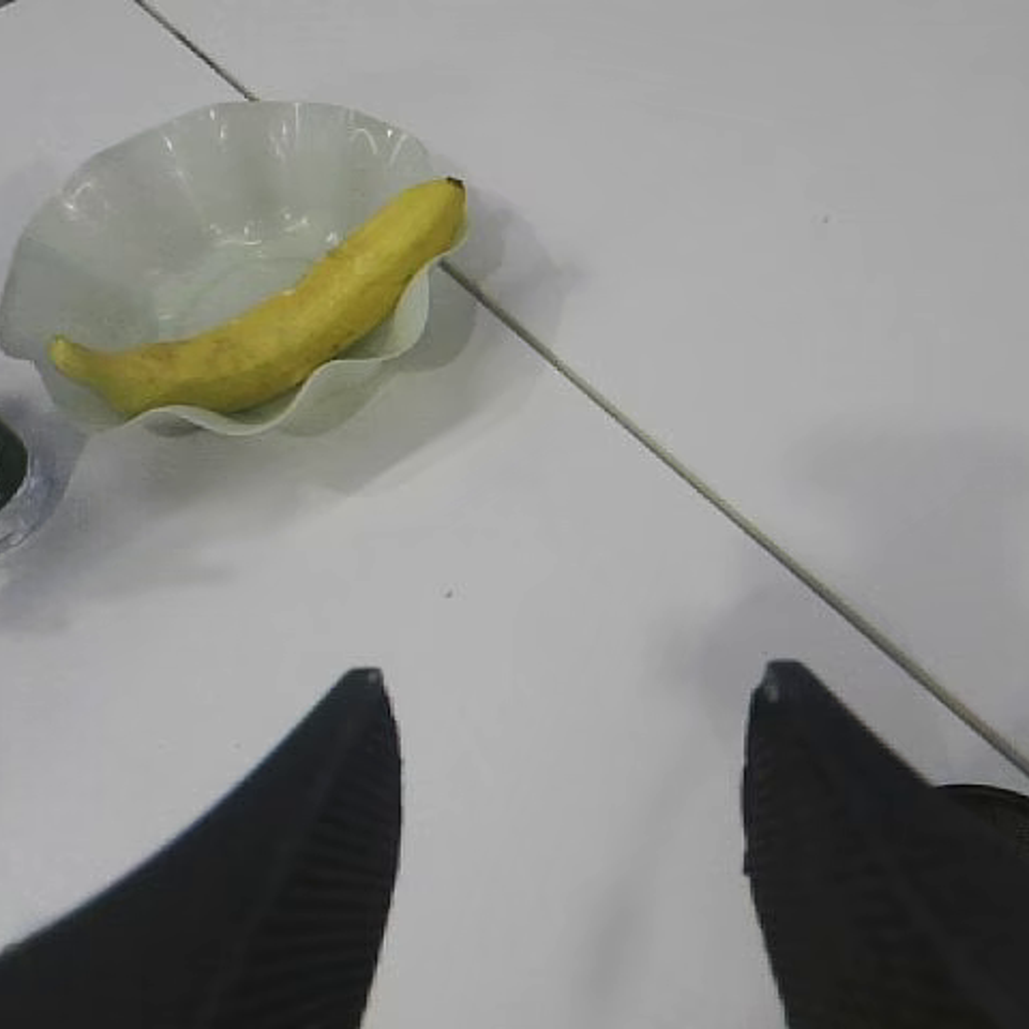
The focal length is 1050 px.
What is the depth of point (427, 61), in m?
0.677
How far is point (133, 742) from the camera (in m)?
0.426
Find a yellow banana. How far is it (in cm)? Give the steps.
Location: (258, 354)
Endpoints: (100, 394), (448, 248)
Size in the image = sqrt((448 - 100)**2 + (394 - 248)**2) = 377 px
Real size ~ 16.9 cm
Distance = focal length * real size / size in the image = 1050 * 16.9 / 377 = 47.1 cm
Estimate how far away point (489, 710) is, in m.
0.422
